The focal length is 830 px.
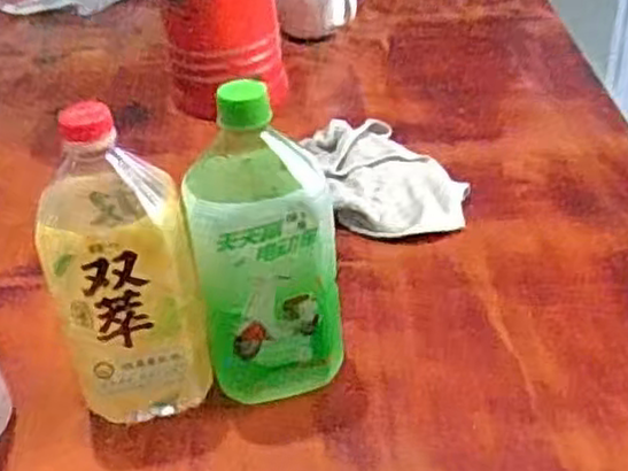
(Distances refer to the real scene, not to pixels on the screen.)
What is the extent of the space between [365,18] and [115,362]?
737 mm

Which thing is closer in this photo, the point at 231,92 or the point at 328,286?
the point at 231,92

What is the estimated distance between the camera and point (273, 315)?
0.53 meters

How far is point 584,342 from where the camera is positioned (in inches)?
23.65

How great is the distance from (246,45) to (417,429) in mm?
505

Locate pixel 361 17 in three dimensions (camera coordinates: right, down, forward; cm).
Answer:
(6.3, -29.4, 112.8)

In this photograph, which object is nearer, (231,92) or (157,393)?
(231,92)

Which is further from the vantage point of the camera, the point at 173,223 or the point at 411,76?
the point at 411,76

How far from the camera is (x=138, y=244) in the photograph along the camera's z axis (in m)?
0.48

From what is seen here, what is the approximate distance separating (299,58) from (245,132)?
587 mm

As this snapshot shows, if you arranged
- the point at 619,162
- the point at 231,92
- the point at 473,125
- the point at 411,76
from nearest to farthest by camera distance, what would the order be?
the point at 231,92
the point at 619,162
the point at 473,125
the point at 411,76

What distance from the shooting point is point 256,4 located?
89.2cm

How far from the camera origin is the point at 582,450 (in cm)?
52.2

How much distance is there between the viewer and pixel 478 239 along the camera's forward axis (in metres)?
0.71

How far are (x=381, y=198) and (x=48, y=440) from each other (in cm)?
34.0

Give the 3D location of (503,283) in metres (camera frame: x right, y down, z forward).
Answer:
(0.149, 0.038, 0.663)

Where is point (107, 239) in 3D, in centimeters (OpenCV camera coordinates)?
(-12.0, 0.2, 47.9)

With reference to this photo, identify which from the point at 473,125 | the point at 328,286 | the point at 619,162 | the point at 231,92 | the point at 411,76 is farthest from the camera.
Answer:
the point at 411,76

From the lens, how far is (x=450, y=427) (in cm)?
54.4

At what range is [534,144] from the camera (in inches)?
32.66

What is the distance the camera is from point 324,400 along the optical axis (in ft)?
1.86

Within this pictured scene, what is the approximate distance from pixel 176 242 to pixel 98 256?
4.6cm

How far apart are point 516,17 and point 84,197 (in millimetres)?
737
